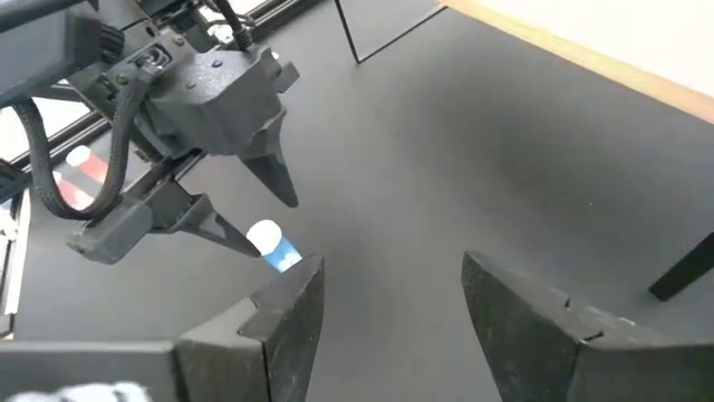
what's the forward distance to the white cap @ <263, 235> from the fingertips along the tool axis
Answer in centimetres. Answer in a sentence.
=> The approach-axis offset between the TCP and the white cap @ <263, 235> is 16.1 centimetres.
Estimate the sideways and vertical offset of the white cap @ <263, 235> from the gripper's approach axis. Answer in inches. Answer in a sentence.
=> The alignment correction needed for the white cap @ <263, 235> in the gripper frame is 3.4 inches left and 2.7 inches down.
